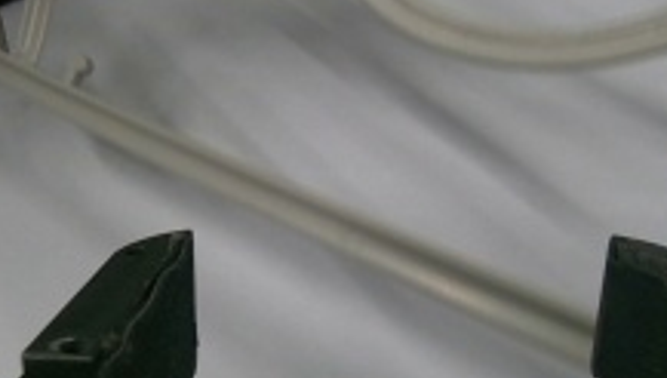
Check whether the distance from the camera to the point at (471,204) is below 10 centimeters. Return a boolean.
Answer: False
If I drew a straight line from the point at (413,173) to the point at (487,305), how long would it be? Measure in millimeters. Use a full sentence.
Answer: The point at (413,173) and the point at (487,305) are 58 millimeters apart.
